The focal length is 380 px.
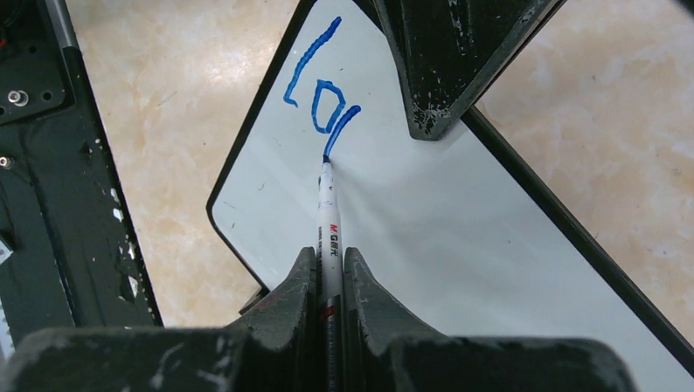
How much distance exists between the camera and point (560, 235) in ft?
0.438

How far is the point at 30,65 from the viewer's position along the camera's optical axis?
306mm

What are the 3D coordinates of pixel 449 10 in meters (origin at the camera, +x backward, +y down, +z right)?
(-0.109, -0.054, 0.030)

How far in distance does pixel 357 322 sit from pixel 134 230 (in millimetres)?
295

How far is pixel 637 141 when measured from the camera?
305mm

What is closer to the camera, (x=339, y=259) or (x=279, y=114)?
(x=339, y=259)

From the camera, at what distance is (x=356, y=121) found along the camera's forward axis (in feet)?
0.534

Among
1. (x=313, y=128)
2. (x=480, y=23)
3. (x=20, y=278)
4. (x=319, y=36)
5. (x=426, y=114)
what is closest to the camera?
(x=480, y=23)

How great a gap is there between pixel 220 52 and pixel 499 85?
23.0 centimetres

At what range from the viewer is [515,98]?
1.009 feet

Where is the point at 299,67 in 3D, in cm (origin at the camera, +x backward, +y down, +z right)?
(-16.7, -5.7, -2.1)

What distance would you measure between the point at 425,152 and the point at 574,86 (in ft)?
0.760

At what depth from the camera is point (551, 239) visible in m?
0.136

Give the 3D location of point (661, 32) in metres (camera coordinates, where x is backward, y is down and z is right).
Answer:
(-0.307, -0.132, 0.255)

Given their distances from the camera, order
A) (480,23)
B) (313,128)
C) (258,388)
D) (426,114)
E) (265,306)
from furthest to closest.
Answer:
(313,128) → (426,114) → (480,23) → (265,306) → (258,388)

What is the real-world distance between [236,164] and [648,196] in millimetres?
322

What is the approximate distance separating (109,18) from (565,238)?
1.210ft

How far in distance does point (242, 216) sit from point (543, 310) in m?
0.184

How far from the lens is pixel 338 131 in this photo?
0.171 m

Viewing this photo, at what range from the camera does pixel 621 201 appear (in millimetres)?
304

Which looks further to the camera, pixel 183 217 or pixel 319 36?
pixel 183 217

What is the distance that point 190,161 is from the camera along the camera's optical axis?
0.311 meters
